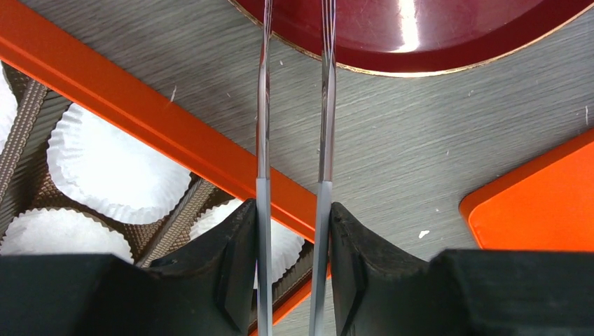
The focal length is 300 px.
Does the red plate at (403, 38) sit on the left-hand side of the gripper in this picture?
no
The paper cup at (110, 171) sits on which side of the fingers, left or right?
left
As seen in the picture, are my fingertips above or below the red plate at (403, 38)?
below
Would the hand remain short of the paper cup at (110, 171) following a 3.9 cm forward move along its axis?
yes
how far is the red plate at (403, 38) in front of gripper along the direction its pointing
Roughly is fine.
11 cm
